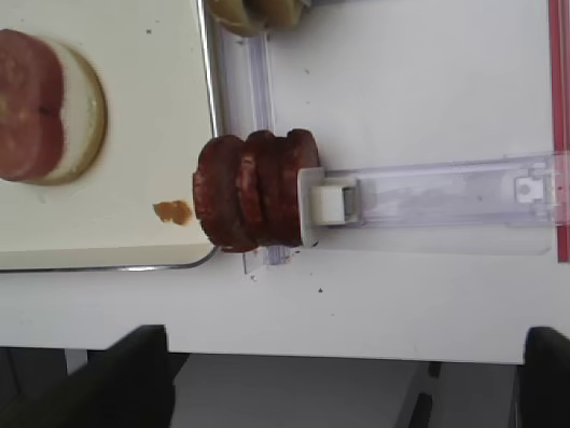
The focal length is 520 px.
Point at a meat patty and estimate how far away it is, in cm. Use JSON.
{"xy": [32, 84], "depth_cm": 31.5}
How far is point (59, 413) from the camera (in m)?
0.081
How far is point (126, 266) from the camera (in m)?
0.317
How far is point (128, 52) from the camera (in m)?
0.325
